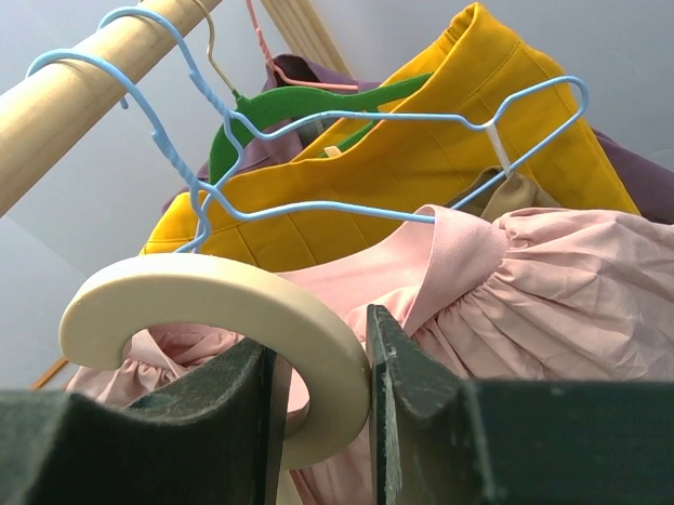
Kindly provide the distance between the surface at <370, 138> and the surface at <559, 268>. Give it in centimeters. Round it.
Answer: 15cm
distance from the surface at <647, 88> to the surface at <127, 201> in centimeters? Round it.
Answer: 81cm
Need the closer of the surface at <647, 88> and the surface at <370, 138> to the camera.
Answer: the surface at <370, 138>
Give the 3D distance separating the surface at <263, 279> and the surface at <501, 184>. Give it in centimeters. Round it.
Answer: 28cm
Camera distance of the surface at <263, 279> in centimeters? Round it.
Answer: 10cm
